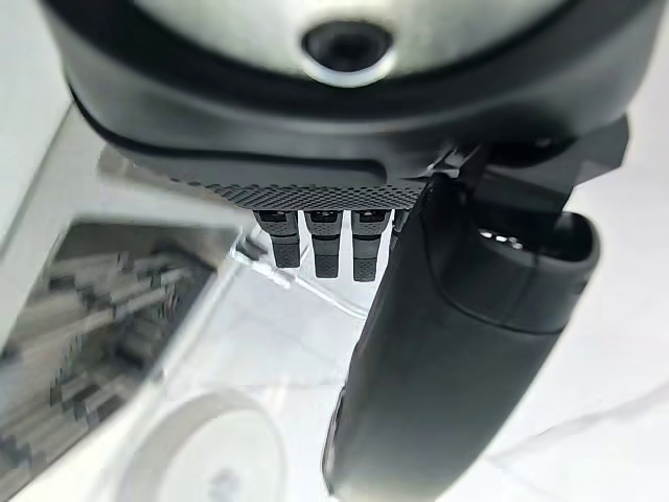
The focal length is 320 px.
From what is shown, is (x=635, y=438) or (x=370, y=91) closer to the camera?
(x=370, y=91)

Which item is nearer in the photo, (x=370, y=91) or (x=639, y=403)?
(x=370, y=91)

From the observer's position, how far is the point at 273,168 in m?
0.06

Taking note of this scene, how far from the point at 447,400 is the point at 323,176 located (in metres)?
0.06

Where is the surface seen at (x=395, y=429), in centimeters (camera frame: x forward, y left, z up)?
(7.7, -1.1, -4.0)

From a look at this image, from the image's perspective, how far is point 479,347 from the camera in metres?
0.06

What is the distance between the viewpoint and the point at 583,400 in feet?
1.91

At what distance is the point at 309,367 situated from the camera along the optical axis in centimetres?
72.7

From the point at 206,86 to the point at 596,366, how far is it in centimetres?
73.4

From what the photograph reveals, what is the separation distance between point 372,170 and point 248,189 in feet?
0.11

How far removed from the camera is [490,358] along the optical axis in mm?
61

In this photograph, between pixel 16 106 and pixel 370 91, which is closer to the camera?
pixel 370 91

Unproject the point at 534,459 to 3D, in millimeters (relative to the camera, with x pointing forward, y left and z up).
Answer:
(612, -361, -381)

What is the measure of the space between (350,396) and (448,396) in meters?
0.03

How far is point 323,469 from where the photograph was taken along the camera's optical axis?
0.342 feet

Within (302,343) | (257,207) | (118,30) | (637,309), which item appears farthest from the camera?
(302,343)

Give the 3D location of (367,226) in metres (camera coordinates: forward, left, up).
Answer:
(0.151, -0.009, 0.018)

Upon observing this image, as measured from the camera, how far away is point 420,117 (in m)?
0.05

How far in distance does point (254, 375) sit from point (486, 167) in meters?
0.77

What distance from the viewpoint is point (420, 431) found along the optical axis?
75 mm

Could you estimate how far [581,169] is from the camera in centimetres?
5.2

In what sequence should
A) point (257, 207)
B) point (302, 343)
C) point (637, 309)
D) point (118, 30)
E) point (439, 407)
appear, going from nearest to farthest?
1. point (118, 30)
2. point (439, 407)
3. point (257, 207)
4. point (637, 309)
5. point (302, 343)

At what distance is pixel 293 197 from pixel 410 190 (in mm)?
33
